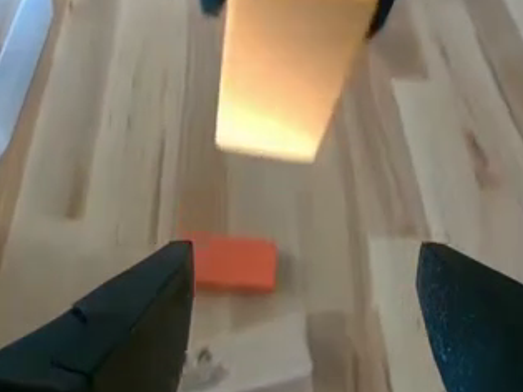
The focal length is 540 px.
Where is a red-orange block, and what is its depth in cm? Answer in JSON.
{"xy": [234, 263], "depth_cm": 30.8}
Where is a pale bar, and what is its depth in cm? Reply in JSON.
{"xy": [248, 361], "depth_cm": 29.0}
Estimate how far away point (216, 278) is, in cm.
30.2
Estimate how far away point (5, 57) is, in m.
0.34
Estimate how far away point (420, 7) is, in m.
0.48
